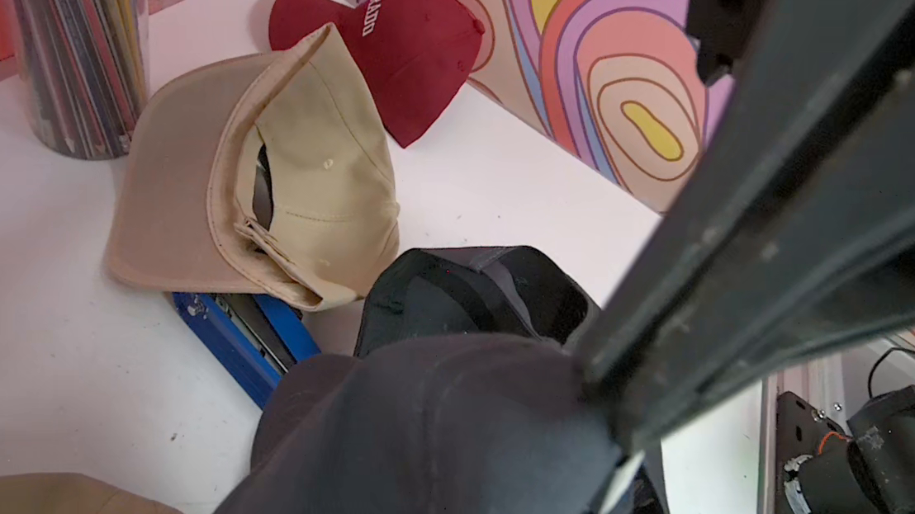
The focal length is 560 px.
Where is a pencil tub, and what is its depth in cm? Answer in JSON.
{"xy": [78, 11], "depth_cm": 34.8}
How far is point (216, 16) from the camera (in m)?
0.597
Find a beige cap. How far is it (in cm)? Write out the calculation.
Location: (287, 101)
Edge pixels: (133, 141), (393, 177)
Size in pixels = sqrt((393 - 133)^2 + (177 - 141)^2) = 262 px
Real size ≈ 20.3 cm
Depth = focal length * real size / size in pixels = 560 * 20.3 / 262 = 43.4 cm
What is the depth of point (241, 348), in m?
0.367
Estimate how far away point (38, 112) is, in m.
0.408
